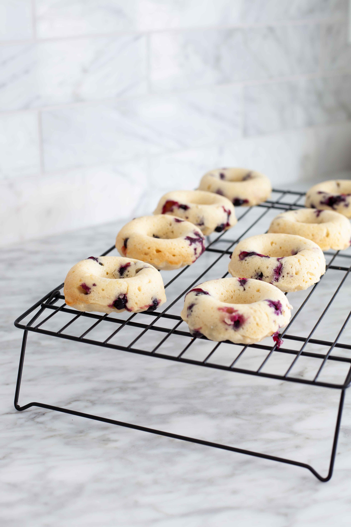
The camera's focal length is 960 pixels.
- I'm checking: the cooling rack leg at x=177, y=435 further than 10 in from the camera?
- yep
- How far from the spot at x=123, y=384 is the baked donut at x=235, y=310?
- 14.1 cm
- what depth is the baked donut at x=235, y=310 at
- 68.8 cm
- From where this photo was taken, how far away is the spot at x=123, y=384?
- 78.1 cm
